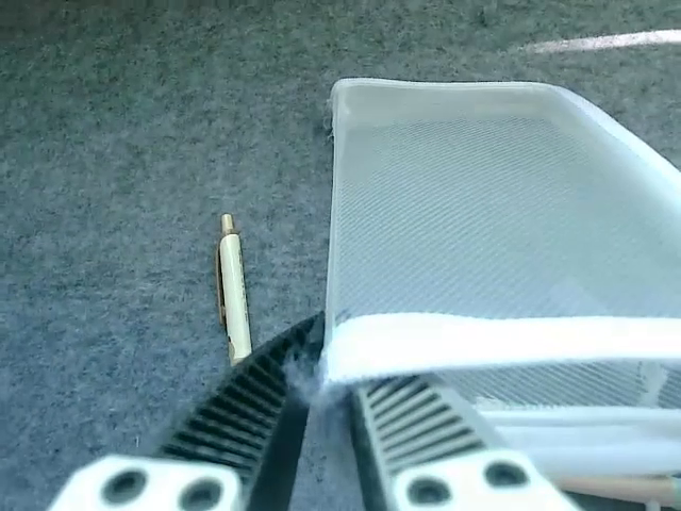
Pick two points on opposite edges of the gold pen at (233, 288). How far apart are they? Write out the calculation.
True size ≈ 1.4 cm
Opposite edges: (217, 290), (244, 287)
Size in pixels = sqrt((244 - 217)^2 + (290 - 287)^2) = 27 px
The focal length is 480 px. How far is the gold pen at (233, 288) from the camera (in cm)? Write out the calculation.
Depth = focal length * true size / size in pixels = 480 * 1.4 / 27 = 24.9 cm
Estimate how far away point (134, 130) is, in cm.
28.1
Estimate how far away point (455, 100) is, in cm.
26.1
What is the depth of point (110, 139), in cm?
27.9
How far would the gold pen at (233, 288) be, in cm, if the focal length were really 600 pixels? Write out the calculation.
Depth = focal length * true size / size in pixels = 600 * 1.4 / 27 = 31.1 cm
